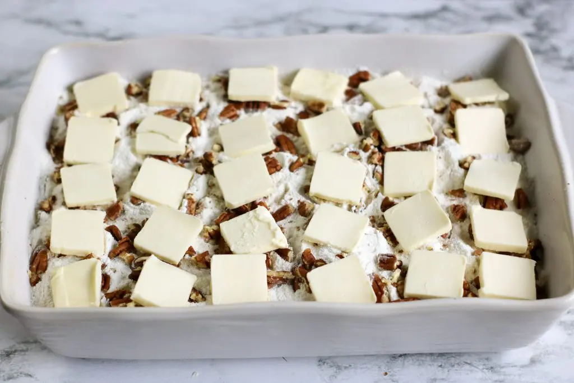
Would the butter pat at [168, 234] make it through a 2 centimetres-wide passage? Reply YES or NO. NO
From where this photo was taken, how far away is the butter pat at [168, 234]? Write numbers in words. fifty-three centimetres
